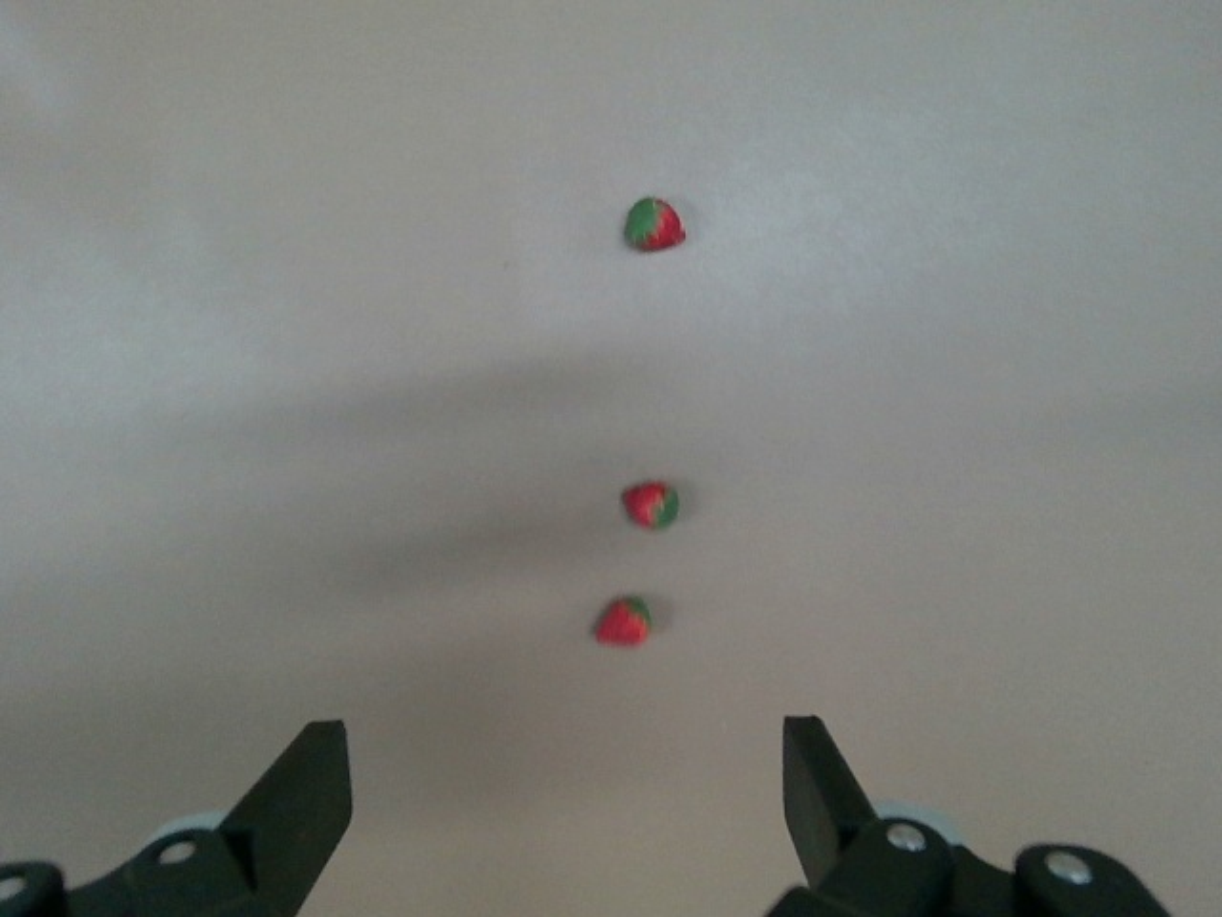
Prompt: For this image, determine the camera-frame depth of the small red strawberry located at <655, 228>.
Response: 0.44 m.

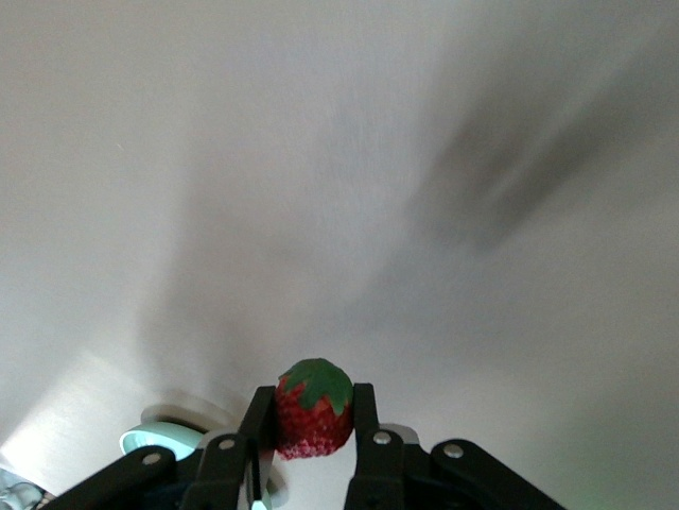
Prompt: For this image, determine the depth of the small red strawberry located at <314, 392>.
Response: 0.14 m.

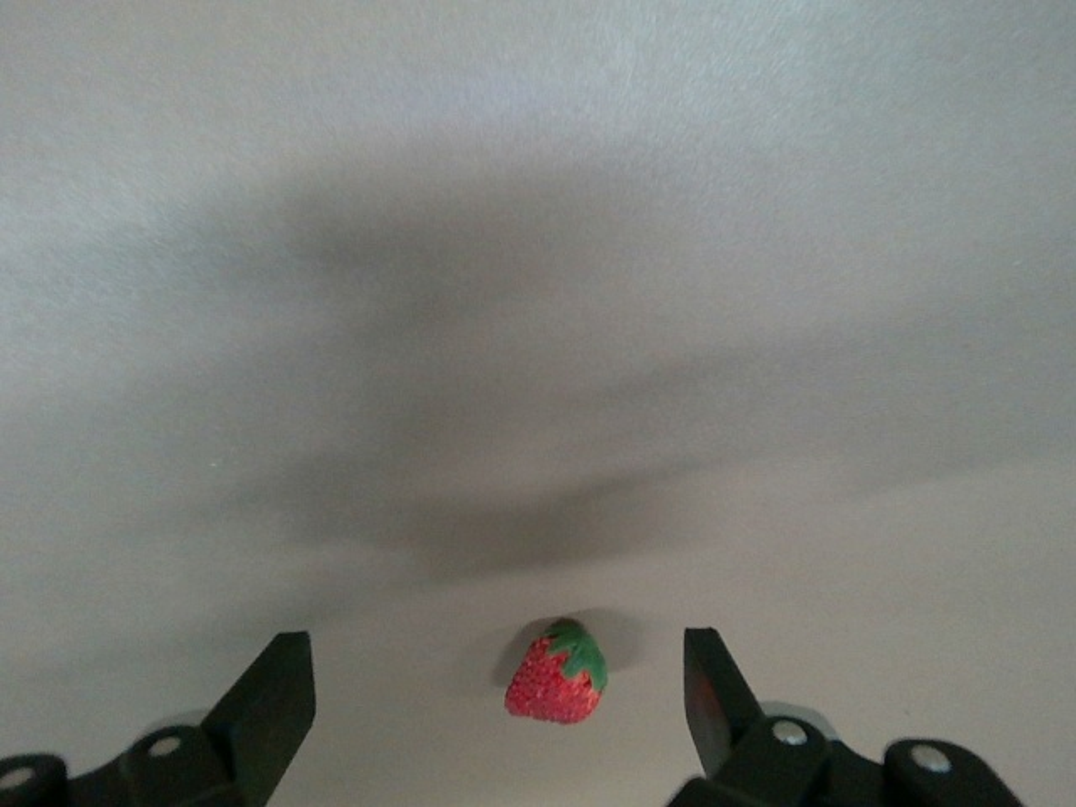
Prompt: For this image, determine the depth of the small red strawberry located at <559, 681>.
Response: 0.23 m.

